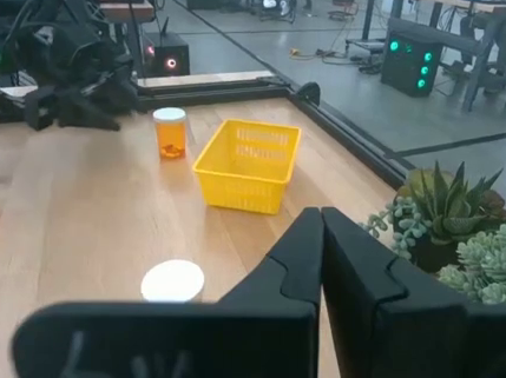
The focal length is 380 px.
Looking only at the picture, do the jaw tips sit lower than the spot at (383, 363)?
Nope

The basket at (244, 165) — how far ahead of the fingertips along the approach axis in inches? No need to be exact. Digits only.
17

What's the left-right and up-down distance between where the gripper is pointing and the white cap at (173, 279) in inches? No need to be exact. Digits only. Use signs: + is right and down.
-3, 5

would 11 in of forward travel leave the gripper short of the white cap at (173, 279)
Nope

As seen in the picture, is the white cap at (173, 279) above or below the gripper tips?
Below

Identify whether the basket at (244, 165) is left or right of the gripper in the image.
left

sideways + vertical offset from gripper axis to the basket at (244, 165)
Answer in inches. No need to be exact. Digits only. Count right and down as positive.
-2, 6

